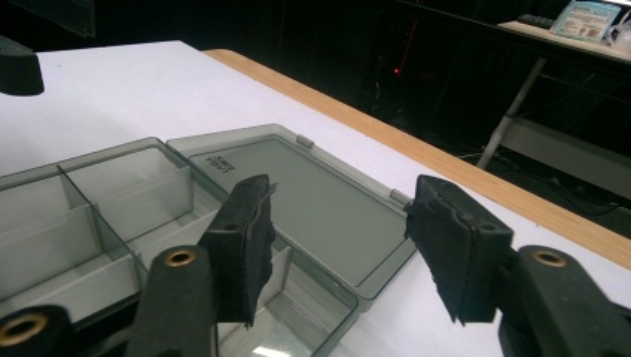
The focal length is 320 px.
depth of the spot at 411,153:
42.5 centimetres.
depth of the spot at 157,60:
48.0 centimetres.
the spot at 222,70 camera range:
49.3 centimetres.
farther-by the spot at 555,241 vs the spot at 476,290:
22.6 centimetres.
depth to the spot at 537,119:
153.4 centimetres.
